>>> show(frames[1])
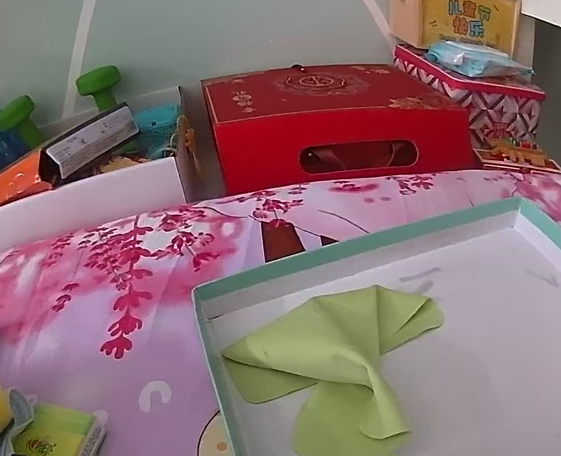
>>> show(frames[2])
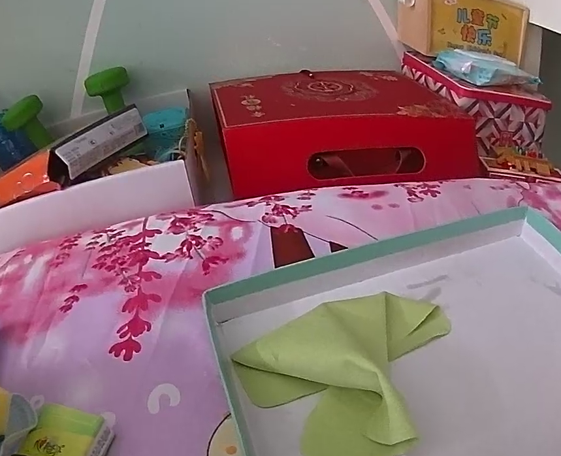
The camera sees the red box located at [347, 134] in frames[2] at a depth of 47 cm.
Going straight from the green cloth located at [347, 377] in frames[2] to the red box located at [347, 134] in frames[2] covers 34 cm.
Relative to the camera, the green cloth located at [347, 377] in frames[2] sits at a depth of 19 cm.
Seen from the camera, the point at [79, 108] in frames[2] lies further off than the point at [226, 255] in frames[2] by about 30 cm.
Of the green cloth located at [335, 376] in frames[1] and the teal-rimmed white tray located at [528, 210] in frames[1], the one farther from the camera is the teal-rimmed white tray.
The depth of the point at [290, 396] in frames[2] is 21 cm.
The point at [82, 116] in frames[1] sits 63 cm from the camera.
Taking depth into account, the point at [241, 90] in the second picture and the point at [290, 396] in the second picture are 47 cm apart.
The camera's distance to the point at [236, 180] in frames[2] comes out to 45 cm.
